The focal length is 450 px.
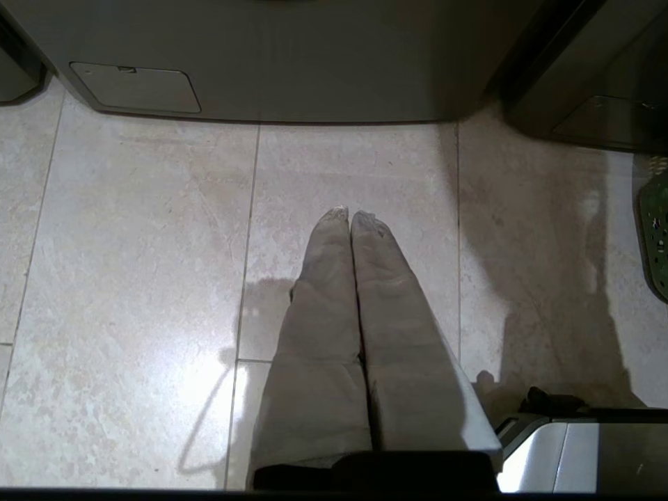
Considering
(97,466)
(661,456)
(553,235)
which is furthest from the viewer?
(553,235)

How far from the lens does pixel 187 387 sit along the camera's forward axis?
2.152 feet

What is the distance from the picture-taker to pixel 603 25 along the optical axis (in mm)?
538

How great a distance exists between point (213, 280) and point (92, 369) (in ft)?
0.717

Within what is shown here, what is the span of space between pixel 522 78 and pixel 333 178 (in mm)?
317

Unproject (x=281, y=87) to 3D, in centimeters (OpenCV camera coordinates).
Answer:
(-7.4, -22.7, 63.5)

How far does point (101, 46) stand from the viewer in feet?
1.813

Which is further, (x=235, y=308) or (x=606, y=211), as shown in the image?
(x=606, y=211)

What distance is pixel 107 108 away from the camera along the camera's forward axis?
0.698 metres

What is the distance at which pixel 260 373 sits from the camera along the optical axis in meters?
0.670

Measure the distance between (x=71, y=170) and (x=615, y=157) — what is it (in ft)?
2.908

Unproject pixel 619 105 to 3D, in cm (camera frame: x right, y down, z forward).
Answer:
(39.4, -20.1, 65.4)

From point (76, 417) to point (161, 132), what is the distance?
45.6 centimetres

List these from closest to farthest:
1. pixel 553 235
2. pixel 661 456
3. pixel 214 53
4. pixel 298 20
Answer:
1. pixel 661 456
2. pixel 298 20
3. pixel 214 53
4. pixel 553 235

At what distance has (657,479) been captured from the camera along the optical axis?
0.437 m

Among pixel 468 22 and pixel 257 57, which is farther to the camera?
pixel 257 57

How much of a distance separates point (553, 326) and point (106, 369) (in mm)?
675

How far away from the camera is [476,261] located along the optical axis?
72.6cm

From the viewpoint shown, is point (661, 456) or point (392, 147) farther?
point (392, 147)

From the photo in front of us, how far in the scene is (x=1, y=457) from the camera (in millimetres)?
620

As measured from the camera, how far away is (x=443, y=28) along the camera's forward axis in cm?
53.6

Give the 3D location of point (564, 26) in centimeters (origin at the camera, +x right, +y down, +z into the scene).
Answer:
(28.6, -28.0, 58.7)

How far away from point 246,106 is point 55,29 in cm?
25.9
